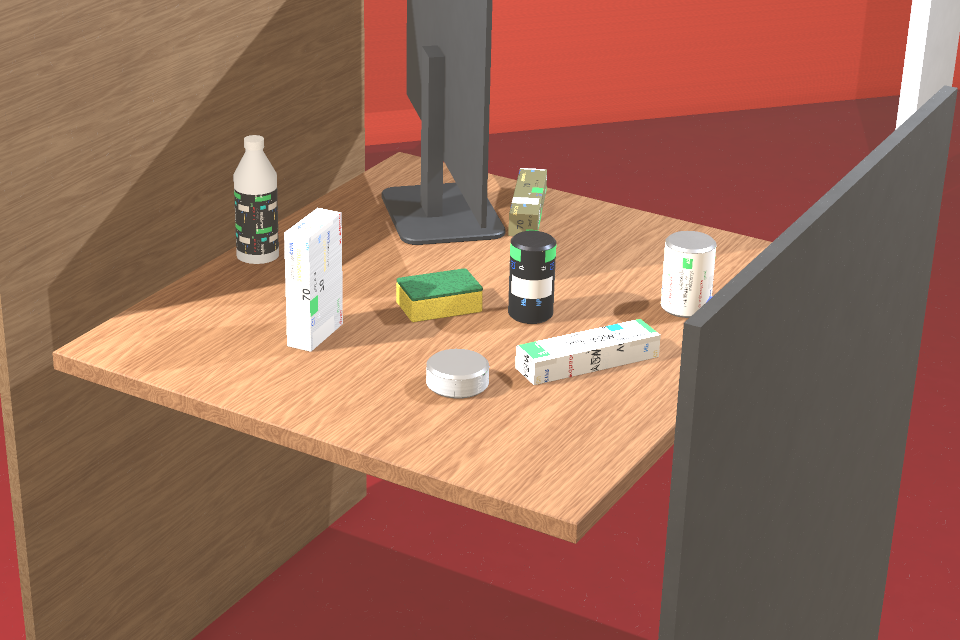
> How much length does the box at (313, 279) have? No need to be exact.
About 0.2 meters
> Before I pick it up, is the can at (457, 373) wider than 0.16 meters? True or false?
False
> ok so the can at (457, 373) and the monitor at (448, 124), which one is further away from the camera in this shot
The monitor
